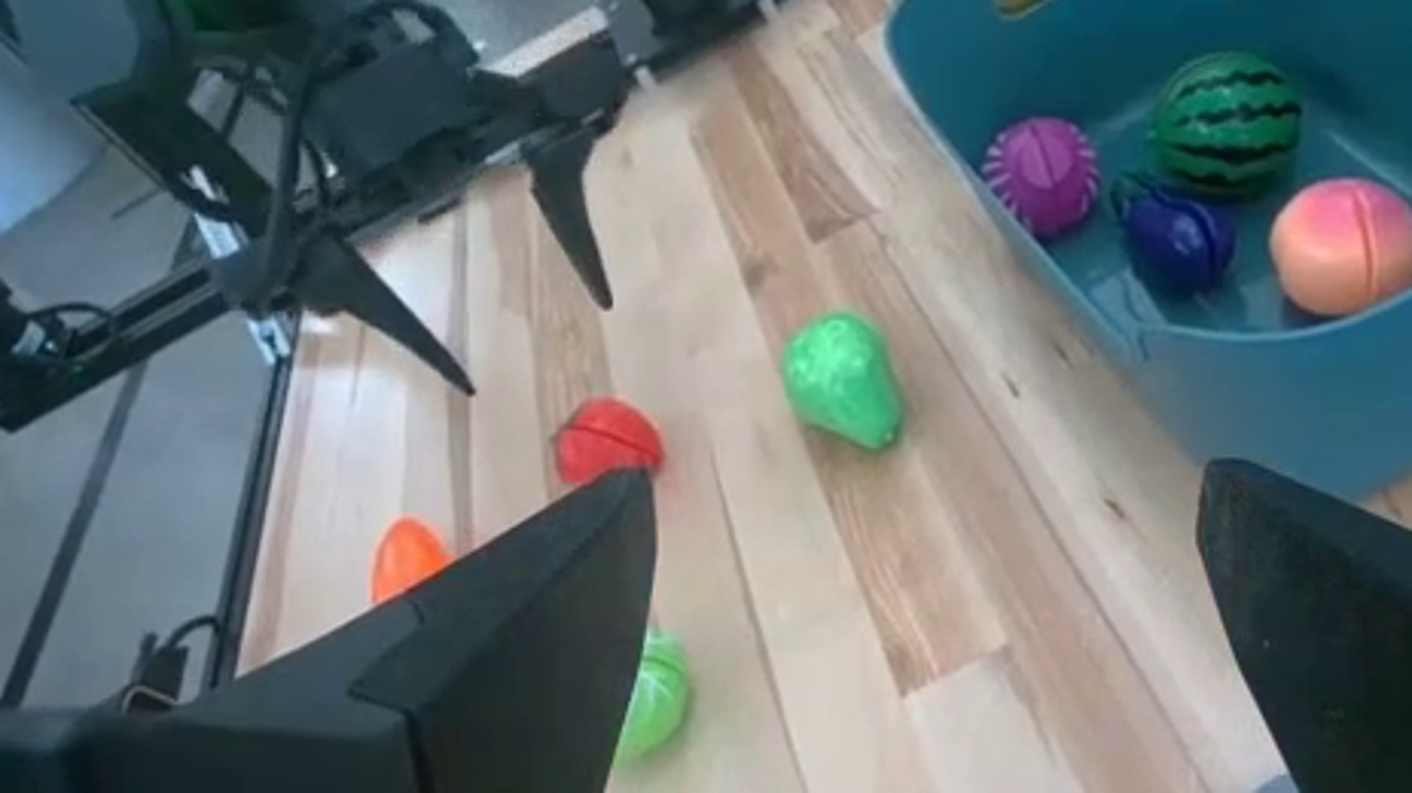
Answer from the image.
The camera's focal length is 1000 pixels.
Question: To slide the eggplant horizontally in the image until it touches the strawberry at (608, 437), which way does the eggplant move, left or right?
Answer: Left.

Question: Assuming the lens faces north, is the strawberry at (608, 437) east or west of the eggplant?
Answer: West.

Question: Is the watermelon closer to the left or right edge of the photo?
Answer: Right.

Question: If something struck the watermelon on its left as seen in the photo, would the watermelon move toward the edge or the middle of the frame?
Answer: The edge.

